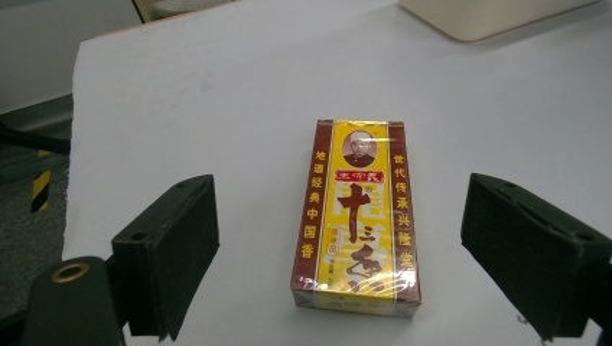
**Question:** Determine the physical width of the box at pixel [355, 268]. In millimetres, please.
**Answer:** Approx. 57 mm.

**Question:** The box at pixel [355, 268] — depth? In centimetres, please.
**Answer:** Approx. 14.8 cm.

